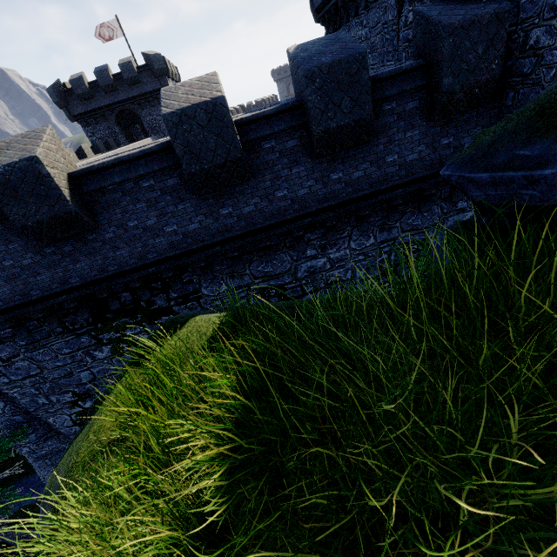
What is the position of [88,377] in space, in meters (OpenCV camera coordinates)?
(-6.89, 3.58, 10.09)

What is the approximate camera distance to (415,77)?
252 inches

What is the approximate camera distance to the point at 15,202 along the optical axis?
5.96 meters

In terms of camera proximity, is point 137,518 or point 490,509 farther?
point 137,518

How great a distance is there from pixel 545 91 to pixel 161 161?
7.43 meters

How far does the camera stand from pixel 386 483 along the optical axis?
1.37m

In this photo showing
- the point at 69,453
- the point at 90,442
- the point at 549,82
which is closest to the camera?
the point at 90,442

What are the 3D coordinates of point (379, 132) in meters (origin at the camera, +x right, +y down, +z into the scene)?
(2.51, -3.60, 6.88)

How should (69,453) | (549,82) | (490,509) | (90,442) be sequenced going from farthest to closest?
(549,82) > (69,453) > (90,442) > (490,509)

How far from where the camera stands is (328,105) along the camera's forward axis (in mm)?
5949

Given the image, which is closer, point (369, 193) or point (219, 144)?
point (219, 144)

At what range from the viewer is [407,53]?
9602 mm

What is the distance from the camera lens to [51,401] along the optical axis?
1042 centimetres

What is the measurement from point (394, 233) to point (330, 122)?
172 inches

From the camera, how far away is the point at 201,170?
623 centimetres

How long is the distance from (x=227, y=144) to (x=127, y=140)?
3330 cm

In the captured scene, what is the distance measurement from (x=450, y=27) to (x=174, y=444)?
8.49 m

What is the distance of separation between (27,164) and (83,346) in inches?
240

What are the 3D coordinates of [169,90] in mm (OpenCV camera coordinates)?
(-2424, -4181, 6180)

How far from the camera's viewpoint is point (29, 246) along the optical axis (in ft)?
22.9

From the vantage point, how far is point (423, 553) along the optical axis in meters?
1.19

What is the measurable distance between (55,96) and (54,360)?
1218 inches

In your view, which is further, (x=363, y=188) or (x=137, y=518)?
(x=363, y=188)
